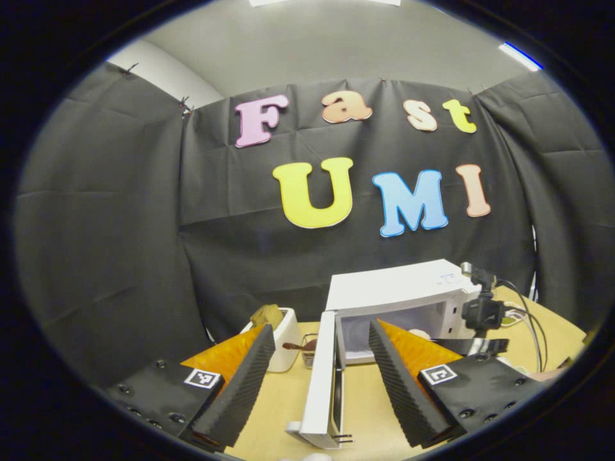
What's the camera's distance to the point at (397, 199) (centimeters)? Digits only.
85.7
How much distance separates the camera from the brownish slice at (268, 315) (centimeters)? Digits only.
57.4
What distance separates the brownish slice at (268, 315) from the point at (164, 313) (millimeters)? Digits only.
507
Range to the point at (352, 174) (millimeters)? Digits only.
881
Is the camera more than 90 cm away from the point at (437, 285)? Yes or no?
No.
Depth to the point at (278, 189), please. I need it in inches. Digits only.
34.7
